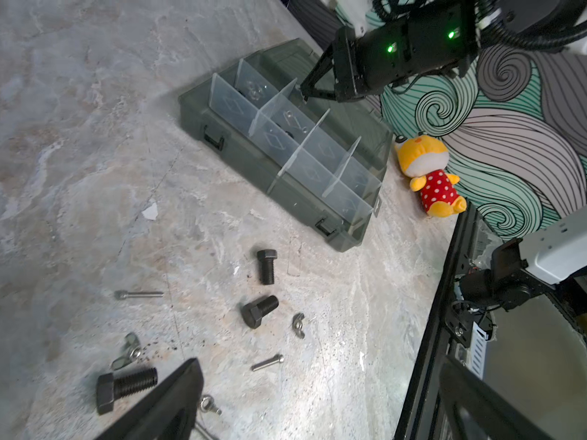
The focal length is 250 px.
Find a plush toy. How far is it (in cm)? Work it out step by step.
Pixel: (423, 153)
Edges: (415, 138), (448, 215)
Span in pixels = sqrt((448 - 415)^2 + (215 - 138)^2) = 84 px
Physical span ≈ 17.4 cm
Distance = focal length * physical span / span in pixels = 250 * 17.4 / 84 = 51.8 cm
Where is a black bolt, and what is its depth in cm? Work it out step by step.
Pixel: (269, 254)
Edges: (267, 249), (267, 284)
Span in pixels = 284 - 249 = 35 px
Physical span ≈ 4.1 cm
Distance = focal length * physical span / span in pixels = 250 * 4.1 / 35 = 29.3 cm
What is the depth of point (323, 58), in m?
0.313
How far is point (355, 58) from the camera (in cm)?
28.2
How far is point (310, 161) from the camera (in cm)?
37.2
